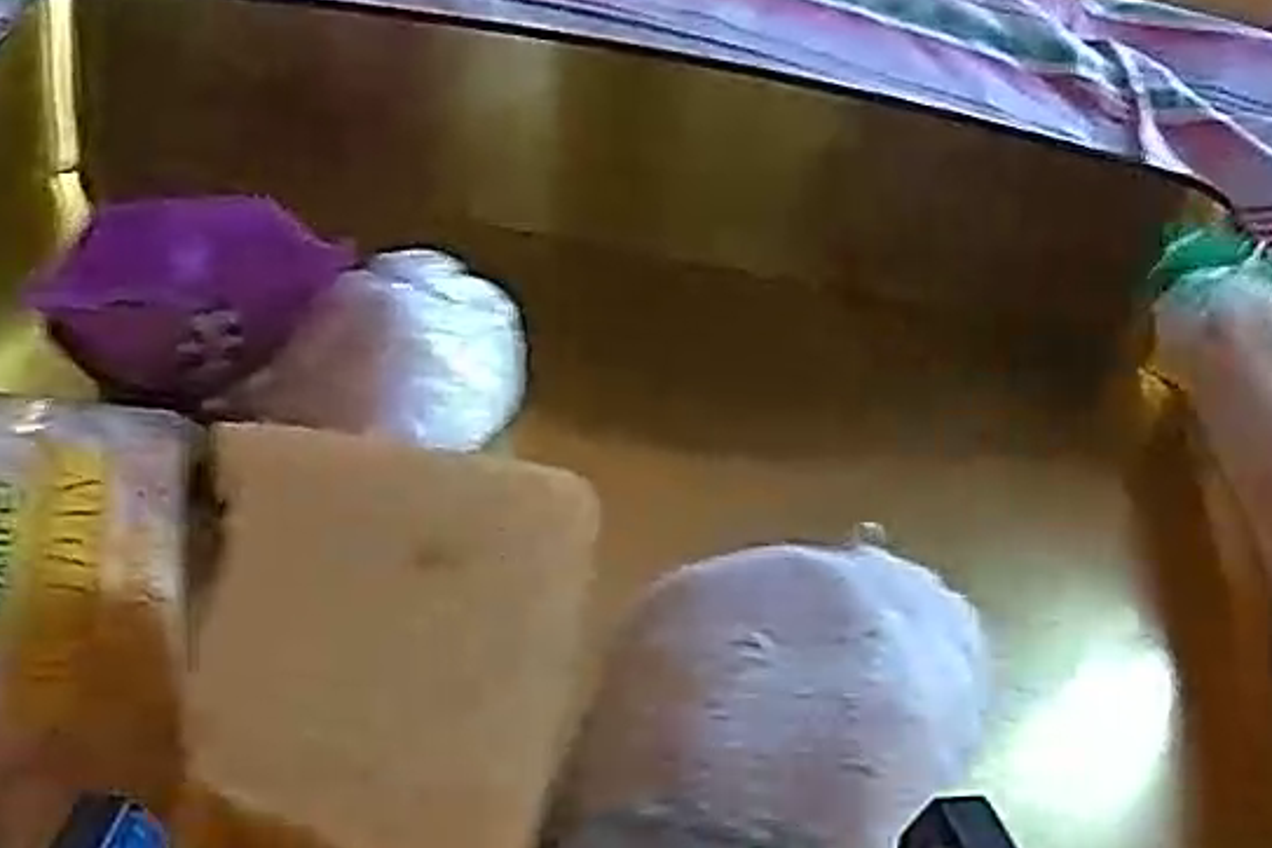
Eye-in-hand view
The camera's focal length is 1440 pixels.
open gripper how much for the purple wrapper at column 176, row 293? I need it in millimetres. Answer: 41 mm
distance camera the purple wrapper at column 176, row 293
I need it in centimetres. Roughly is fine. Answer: 25 cm
